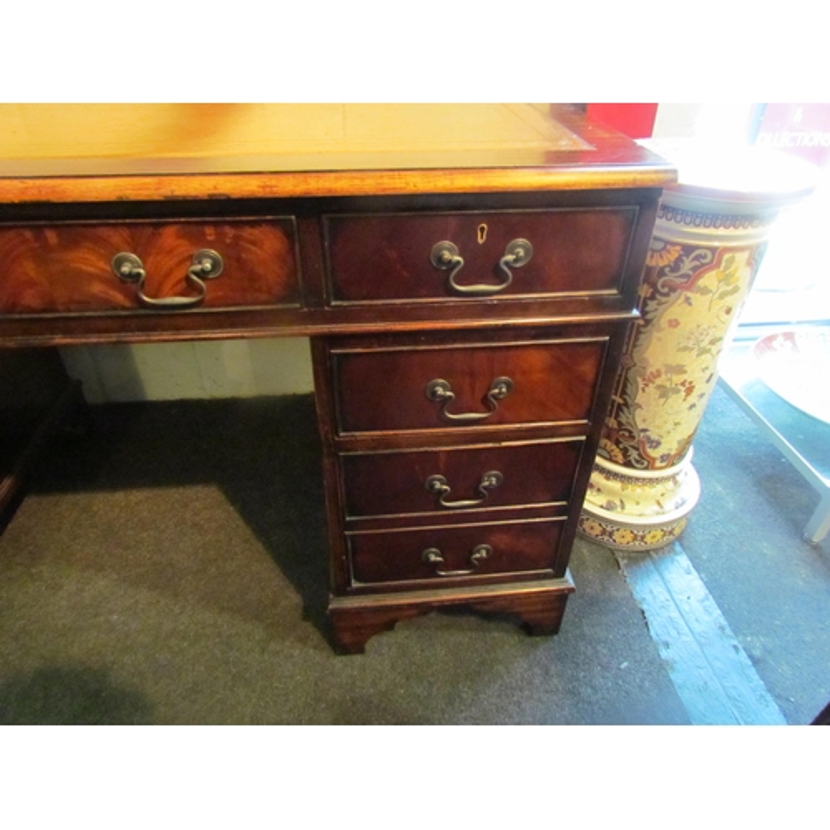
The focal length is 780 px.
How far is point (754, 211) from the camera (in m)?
1.194
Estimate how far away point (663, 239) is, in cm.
125.3
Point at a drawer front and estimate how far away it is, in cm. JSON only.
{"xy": [480, 251], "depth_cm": 92.4}
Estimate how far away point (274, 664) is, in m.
1.310
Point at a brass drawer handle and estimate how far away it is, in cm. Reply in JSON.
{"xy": [193, 276], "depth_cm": 90.1}
